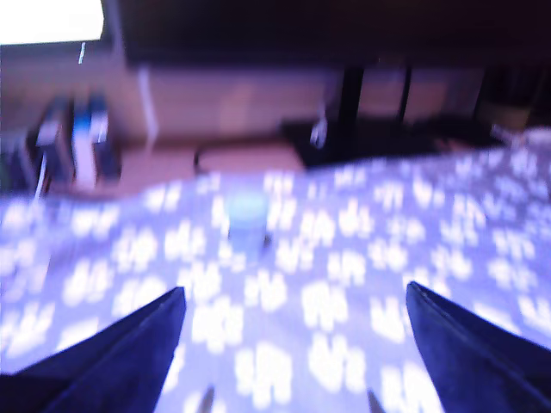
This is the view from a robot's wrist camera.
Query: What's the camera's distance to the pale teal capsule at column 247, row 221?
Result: Approximately 27.6 cm
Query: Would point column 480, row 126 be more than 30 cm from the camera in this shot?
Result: Yep
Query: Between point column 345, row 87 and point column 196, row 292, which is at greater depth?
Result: Point column 345, row 87
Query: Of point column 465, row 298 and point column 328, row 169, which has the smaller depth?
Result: Point column 465, row 298
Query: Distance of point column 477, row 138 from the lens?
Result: Approximately 51.8 cm
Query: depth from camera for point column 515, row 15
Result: Approximately 41.4 cm
